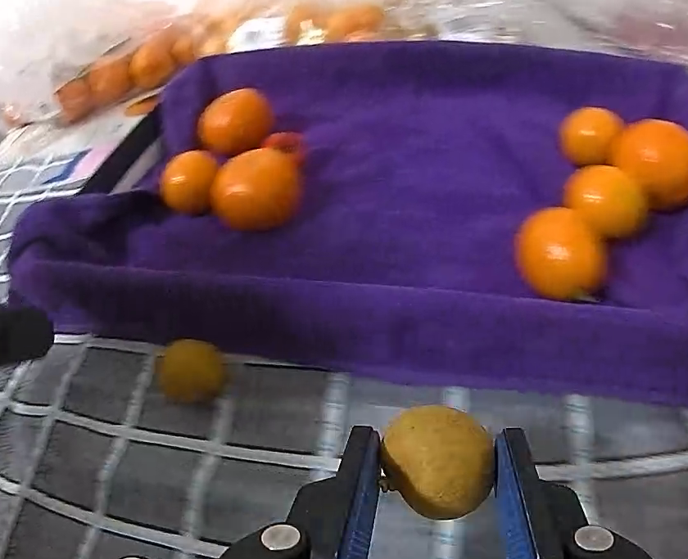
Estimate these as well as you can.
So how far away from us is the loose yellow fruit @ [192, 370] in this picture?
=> Around 0.175m.
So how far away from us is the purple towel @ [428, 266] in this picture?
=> Around 0.203m.
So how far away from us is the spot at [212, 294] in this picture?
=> Around 0.174m.
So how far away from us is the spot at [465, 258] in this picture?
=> Around 0.203m.
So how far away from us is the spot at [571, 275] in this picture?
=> Around 0.164m.
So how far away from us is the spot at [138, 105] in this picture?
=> Around 0.381m.
